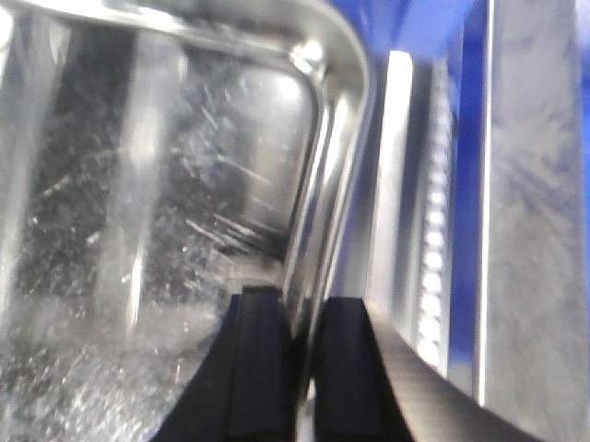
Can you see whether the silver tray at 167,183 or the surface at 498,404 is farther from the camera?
the silver tray at 167,183
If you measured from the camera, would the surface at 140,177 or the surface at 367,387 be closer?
the surface at 367,387
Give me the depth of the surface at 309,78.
23.8 cm
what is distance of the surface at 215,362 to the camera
8.7 cm
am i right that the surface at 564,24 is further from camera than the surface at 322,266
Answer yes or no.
yes
